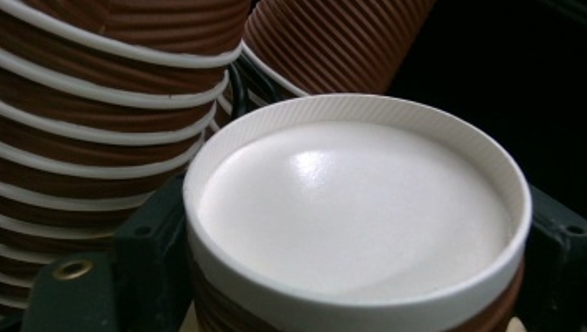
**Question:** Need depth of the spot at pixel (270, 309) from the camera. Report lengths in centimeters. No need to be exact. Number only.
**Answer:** 6

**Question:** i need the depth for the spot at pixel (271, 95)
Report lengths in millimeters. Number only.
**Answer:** 163

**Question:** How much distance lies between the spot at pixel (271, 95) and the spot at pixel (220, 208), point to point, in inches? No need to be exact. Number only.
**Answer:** 4

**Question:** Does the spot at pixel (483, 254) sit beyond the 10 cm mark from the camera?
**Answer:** no

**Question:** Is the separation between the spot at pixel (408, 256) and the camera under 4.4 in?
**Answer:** yes

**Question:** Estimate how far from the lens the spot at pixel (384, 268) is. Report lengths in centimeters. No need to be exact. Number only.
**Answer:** 7

